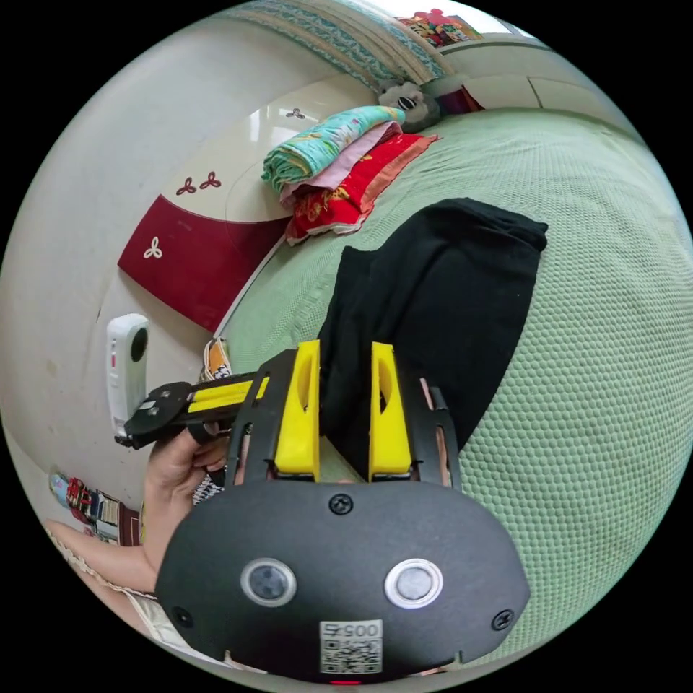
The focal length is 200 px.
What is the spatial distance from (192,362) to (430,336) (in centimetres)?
120.0

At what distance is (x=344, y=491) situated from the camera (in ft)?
0.158

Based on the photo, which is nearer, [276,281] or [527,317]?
[527,317]

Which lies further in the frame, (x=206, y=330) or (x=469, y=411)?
(x=206, y=330)

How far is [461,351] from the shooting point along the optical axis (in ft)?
0.607

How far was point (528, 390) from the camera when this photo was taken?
136 mm

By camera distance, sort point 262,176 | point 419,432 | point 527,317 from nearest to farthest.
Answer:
point 419,432 < point 527,317 < point 262,176

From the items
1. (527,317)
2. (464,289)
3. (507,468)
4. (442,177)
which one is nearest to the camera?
(507,468)

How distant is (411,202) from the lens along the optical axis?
408 millimetres

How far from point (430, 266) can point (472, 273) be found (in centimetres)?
5.9

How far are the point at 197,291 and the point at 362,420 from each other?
90.9 cm

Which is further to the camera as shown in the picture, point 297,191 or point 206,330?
point 206,330

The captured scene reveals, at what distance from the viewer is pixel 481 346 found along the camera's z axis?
173 mm

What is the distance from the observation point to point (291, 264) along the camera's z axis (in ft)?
2.332

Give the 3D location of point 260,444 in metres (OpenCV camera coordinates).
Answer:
(-0.032, 0.033, 0.065)

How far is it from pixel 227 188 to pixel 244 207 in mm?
130

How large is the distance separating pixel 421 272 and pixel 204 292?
901 mm

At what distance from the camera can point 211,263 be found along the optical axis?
2.336 feet

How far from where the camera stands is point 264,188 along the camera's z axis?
0.695m

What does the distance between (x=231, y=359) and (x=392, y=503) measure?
736mm

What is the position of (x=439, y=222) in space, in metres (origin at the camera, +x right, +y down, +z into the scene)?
(0.127, -0.182, 0.237)

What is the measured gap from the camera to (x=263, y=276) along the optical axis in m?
0.805

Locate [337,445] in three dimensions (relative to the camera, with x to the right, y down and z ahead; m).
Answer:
(-0.015, 0.118, 0.239)
